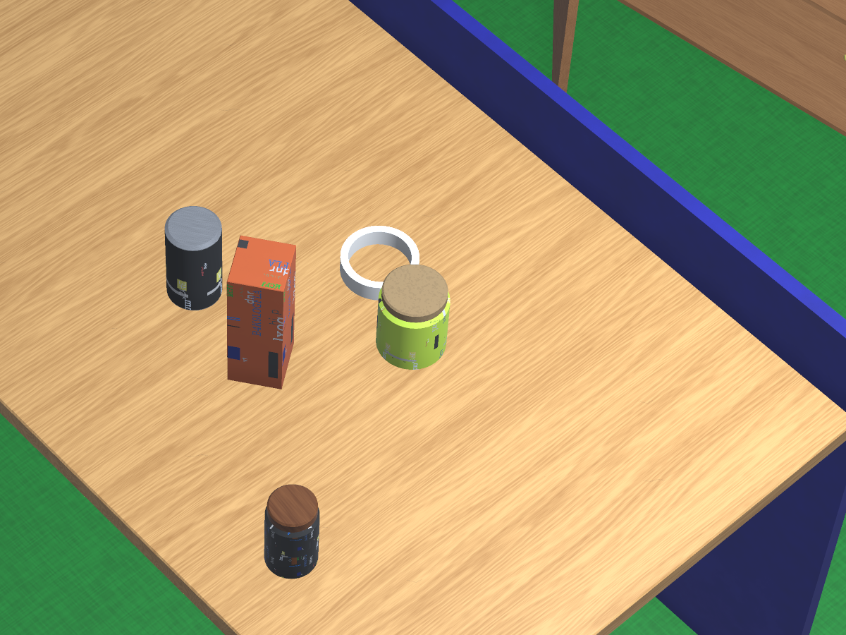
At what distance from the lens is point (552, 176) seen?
361.0 cm

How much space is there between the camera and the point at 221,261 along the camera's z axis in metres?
3.419

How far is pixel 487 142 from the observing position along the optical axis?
11.938 feet

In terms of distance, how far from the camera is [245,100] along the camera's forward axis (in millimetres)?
3660

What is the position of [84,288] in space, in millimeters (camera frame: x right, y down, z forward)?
(-400, -34, 3470)

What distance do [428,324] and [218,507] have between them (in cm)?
31.9

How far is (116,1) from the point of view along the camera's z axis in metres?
3.750

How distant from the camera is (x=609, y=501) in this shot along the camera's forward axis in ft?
10.908

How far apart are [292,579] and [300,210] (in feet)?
1.725

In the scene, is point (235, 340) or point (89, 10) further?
point (89, 10)

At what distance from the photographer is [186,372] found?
340.4cm

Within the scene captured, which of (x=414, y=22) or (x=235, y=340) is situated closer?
(x=235, y=340)

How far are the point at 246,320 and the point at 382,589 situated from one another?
341 millimetres

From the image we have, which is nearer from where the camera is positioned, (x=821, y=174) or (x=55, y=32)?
(x=55, y=32)

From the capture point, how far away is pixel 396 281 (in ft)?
11.041

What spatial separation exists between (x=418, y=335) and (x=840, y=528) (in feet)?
2.024

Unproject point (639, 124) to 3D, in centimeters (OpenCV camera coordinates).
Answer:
(33.6, -29.9, 454.4)

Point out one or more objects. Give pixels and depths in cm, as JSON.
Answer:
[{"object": "jar", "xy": [412, 317], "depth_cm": 333.9}, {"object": "can", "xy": [193, 257], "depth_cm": 337.3}]
